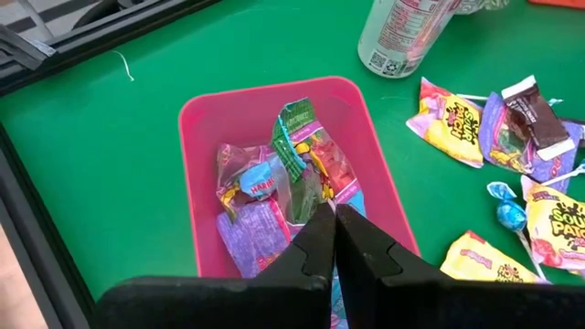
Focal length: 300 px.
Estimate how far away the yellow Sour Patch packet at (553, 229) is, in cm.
25.8
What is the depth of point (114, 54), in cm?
28.8
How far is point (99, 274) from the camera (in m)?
0.216
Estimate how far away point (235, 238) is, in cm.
21.4
